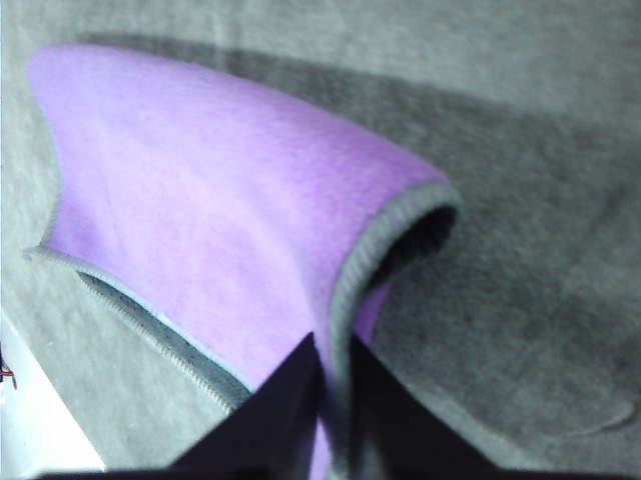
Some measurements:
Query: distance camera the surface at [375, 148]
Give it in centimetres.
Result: 10.9 cm
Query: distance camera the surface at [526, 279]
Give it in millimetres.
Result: 100 mm
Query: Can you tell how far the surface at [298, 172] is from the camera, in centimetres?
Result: 11.1 cm
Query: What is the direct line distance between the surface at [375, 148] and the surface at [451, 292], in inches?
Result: 1.6 in
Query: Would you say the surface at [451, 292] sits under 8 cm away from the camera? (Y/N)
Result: N
